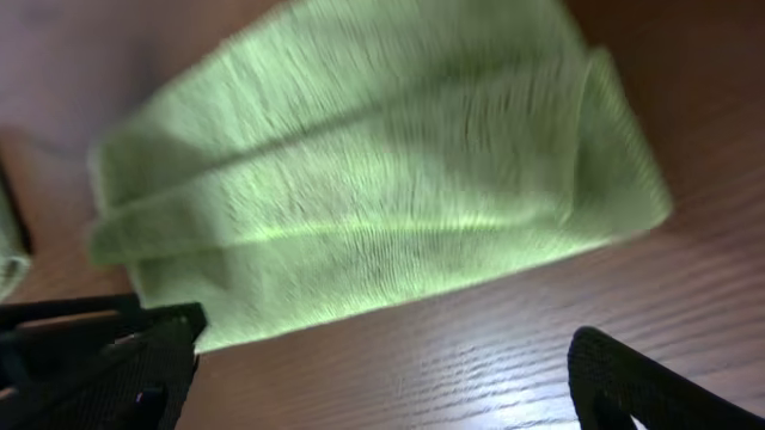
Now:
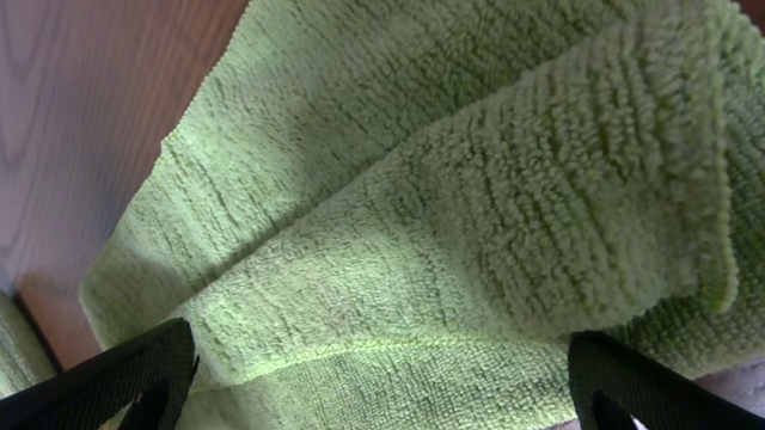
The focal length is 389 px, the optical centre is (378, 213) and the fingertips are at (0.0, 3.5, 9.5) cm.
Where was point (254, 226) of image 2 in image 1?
[286, 128]
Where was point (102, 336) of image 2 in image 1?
[104, 190]
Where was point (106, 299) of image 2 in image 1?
[119, 160]
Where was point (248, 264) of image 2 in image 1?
[282, 152]
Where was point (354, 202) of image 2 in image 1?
[379, 124]
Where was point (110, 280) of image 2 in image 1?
[131, 145]
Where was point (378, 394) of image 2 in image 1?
[346, 262]
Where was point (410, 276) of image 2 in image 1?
[398, 179]
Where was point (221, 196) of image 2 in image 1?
[265, 101]
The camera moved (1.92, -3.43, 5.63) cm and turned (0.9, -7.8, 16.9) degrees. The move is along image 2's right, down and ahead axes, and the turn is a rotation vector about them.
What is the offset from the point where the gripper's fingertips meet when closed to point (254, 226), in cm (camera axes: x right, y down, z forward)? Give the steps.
Match in image 1: (286, 128)
Lens distortion: small
Corrected for the turn = (286, 128) rotated by (-0.9, 7.8, -16.9) degrees = (321, 158)
Shift in y = 158 - 226 = -68 px
Pixels from centre = 158 - 213 = -55 px
Depth = (focal length * move down - pixels from centre * move ahead) / shift = (389 * (-3.43) - (-55) * 5.63) / (-68) = (-1334.27 - (-309.65)) / (-68) = -1024.62 / (-68) = 15.1 cm
Right of the camera = (x - centre x) * depth / focal length = (254 - 378) * 15.1 / 389 = -4.8 cm
Down from the camera = (y - centre y) * depth / focal length = (226 - 213) * 15.1 / 389 = 0.5 cm
Offset = (right, down, depth) - fingertips = (-4.8, 0.5, 15.1) - (0.0, 3.5, 9.5) = (-4.8, -3.0, 5.6) cm
Is that point where the fingertips would close? no
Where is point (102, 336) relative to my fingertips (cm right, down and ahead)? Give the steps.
Match in image 1: (104, 190)
Lens distortion: small
Corrected for the turn = (104, 190) rotated by (-0.9, 7.8, -16.9) degrees = (181, 265)
Shift in x = 181 - 102 = 79 px
Pixels from centre = 181 - 378 = -197 px
Depth = (focal length * move right - pixels from centre * move ahead) / shift = (389 * 1.92 - (-197) * 5.63) / 79 = (746.88 - (-1109.11)) / 79 = 1855.99 / 79 = 23.5 cm
Right of the camera ~ -16.9 cm
Down from the camera ~ 7.5 cm
Offset = (right, down, depth) - fingertips = (-16.9, 7.5, 23.5) - (0.0, 3.5, 9.5) = (-16.9, 4.0, 14.0) cm
Is that point where the fingertips would close? no
